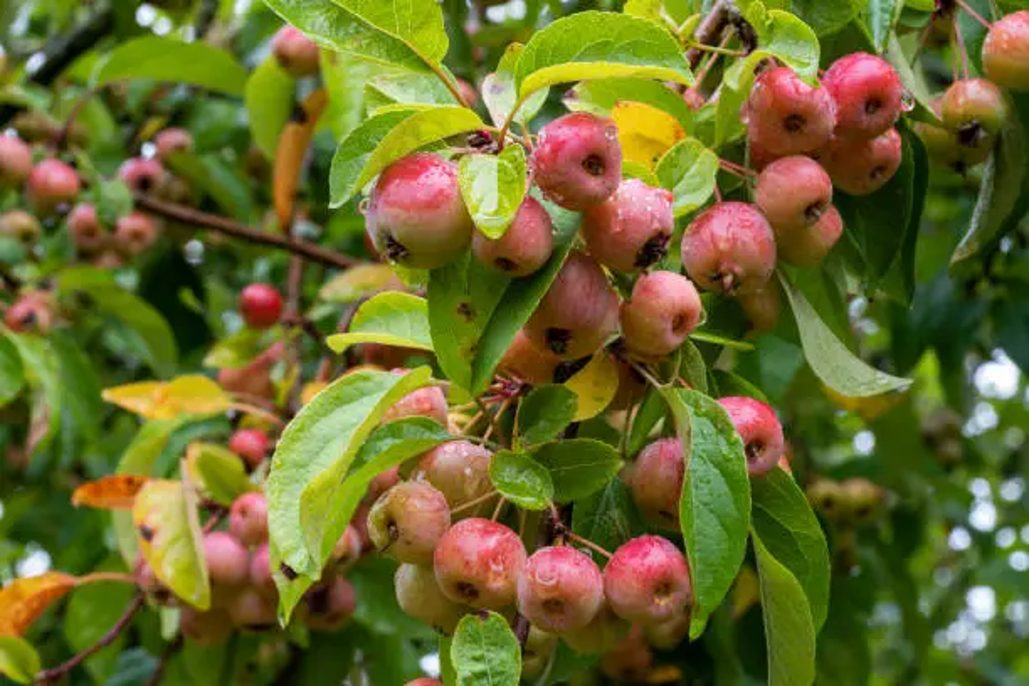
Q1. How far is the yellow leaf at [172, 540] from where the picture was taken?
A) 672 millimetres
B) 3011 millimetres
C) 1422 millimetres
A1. A)

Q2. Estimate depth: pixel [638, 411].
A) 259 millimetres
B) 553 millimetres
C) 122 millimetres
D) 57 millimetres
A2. B)

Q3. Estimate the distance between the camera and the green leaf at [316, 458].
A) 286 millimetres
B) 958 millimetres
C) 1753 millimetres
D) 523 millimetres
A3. D)

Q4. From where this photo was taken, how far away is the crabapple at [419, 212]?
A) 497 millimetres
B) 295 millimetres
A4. A)

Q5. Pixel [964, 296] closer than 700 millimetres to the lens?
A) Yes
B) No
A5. B)

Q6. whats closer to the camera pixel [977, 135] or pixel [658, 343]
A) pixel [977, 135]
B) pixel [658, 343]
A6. B)

